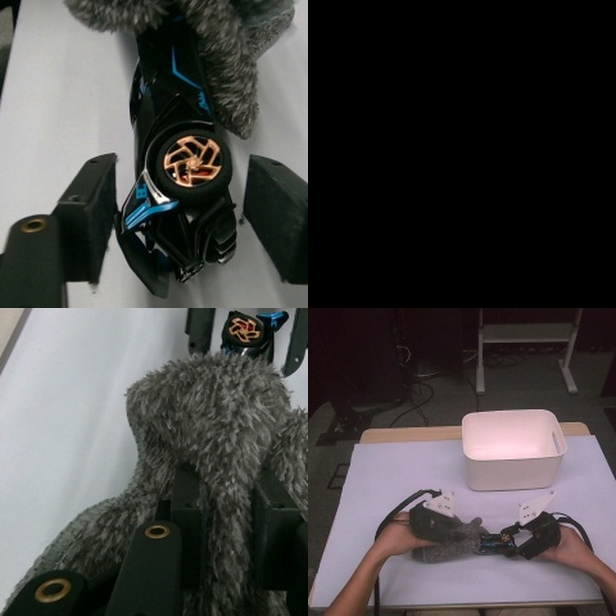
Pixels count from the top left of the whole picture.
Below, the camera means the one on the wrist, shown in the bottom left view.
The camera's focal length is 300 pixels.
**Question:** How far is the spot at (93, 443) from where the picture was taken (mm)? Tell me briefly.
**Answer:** 210 millimetres, roughly.

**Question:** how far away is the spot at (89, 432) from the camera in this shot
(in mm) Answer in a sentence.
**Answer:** It's roughly 214 millimetres from the lens.

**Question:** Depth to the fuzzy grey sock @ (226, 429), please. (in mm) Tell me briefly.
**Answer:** Somewhere near 89 millimetres.

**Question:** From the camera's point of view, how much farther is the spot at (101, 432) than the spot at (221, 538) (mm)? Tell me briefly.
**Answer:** Estimated 133 millimetres.

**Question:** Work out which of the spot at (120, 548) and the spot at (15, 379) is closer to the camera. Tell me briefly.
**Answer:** The spot at (120, 548).

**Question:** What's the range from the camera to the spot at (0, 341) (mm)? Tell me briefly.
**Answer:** Around 236 millimetres.

